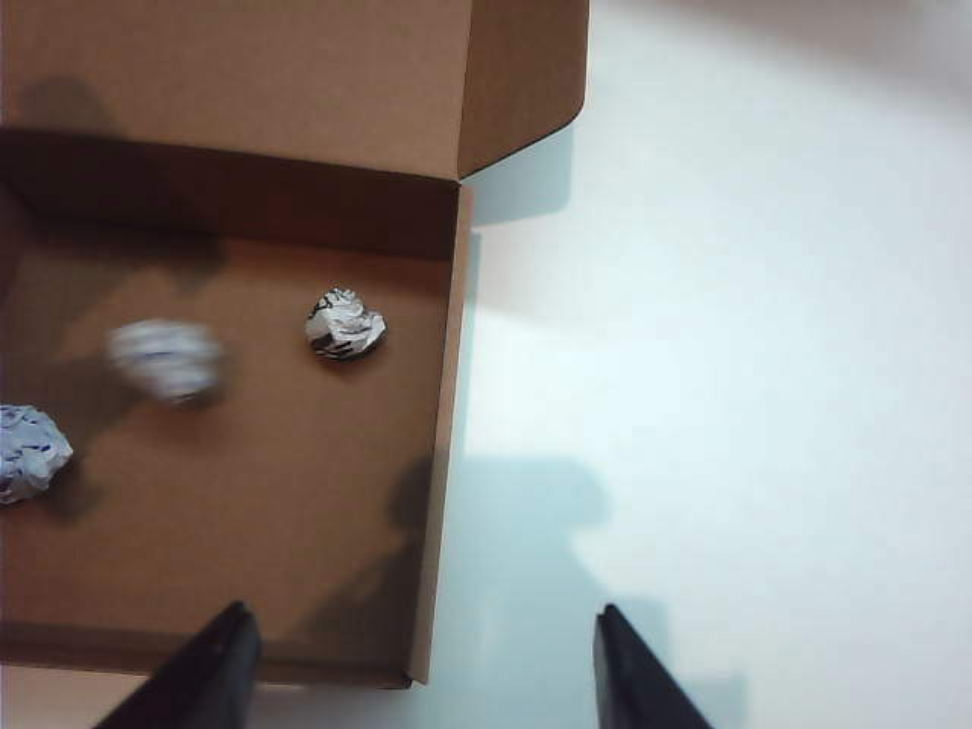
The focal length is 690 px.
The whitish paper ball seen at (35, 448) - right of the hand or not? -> no
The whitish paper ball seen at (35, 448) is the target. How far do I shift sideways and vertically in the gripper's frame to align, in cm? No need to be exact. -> It's 17 cm left and 8 cm down.
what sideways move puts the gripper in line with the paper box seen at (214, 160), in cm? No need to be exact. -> About 11 cm left.
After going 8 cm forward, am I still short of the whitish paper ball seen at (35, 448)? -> yes
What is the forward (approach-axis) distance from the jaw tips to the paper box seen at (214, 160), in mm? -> That'd be 216 mm.
